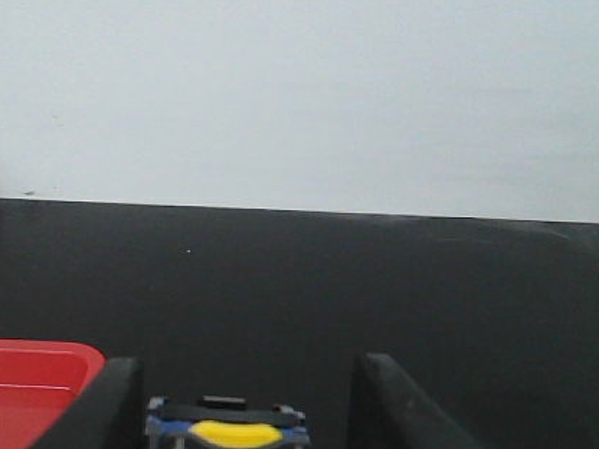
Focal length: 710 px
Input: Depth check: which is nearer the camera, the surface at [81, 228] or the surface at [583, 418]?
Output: surface at [583, 418]
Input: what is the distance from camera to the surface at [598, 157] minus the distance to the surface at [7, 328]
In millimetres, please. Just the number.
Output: 267
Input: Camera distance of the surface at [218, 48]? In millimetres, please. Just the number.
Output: 833
